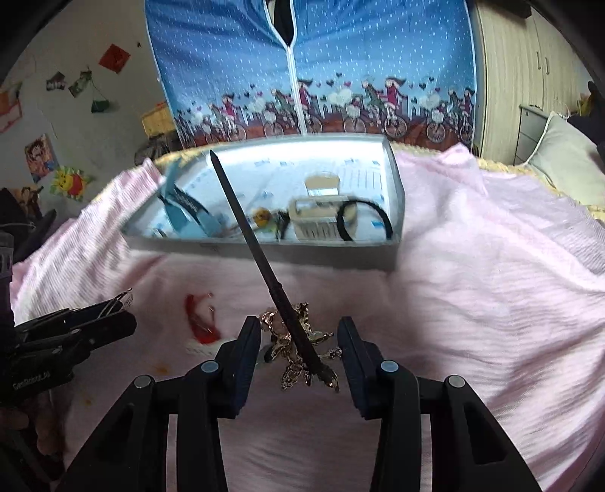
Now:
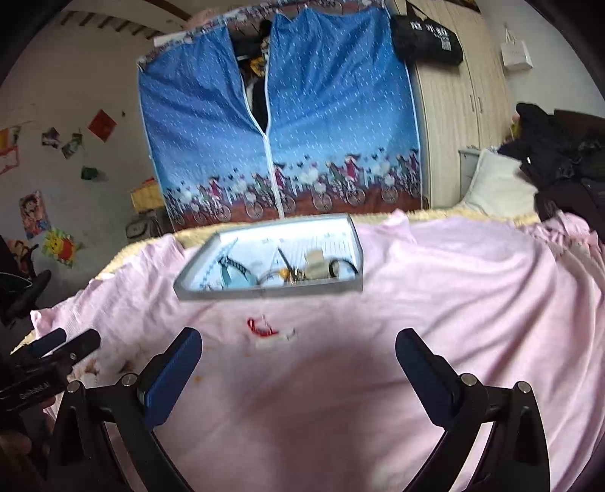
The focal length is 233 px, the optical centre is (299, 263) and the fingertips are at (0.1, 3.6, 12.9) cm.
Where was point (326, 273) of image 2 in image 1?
[332, 222]
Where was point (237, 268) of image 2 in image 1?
[186, 208]
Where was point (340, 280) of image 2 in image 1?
[355, 244]
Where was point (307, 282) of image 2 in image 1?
[296, 239]
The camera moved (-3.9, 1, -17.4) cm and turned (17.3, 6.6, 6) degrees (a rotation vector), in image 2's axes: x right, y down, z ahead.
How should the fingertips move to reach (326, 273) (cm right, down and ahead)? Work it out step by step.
In image 1: (332, 222)
Lens distortion: small
Corrected for the turn = (332, 222) rotated by (-17.3, -6.6, -6) degrees = (304, 291)
Parallax in x = 304 - 326 = -22 px
Pixels from centre = 304 - 299 = 5 px
Depth = (focal length * move right - pixels from centre * move ahead) / parallax = (233 * (-3.9) - 5 * (-17.4)) / (-22) = (-908.7 - (-87)) / (-22) = -821.7 / (-22) = 37.4 cm
Right of the camera ≈ 4.5 cm
Down from the camera ≈ 1.5 cm
Offset = (right, down, depth) - fingertips = (4.5, 1.5, 37.4) - (0.1, 3.6, 12.9) = (4.4, -2.1, 24.5) cm
If I closed now, would that point be between the fingertips? no
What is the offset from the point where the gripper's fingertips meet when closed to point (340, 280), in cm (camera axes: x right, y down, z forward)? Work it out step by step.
In image 1: (355, 244)
Lens distortion: small
Corrected for the turn = (355, 244) rotated by (-17.3, -6.6, -6) degrees = (329, 310)
Parallax in y = 310 - 280 = 30 px
Pixels from centre = 310 - 263 = 47 px
Depth = (focal length * move down - pixels from centre * move ahead) / parallax = (233 * 1 - 47 * (-17.4)) / 30 = (233 - (-817.8)) / 30 = 1050.8 / 30 = 35.0 cm
Right of the camera = (x - centre x) * depth / focal length = (340 - 299) * 35.0 / 233 = 6.2 cm
Down from the camera = (y - centre y) * depth / focal length = (280 - 263) * 35.0 / 233 = 2.6 cm
Offset = (right, down, depth) - fingertips = (6.2, 2.6, 35.0) - (0.1, 3.6, 12.9) = (6.1, -1.0, 22.1) cm
If I closed now, would that point be between the fingertips? no
